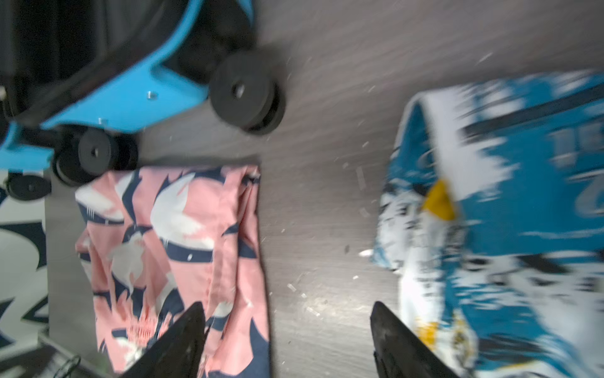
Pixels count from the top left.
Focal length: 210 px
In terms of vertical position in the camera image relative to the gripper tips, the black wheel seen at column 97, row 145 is further up.
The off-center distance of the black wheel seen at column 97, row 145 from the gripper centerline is 10.3 inches left.
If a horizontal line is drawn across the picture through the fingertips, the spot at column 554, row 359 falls below it.
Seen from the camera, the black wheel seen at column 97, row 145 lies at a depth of 11.4 inches.
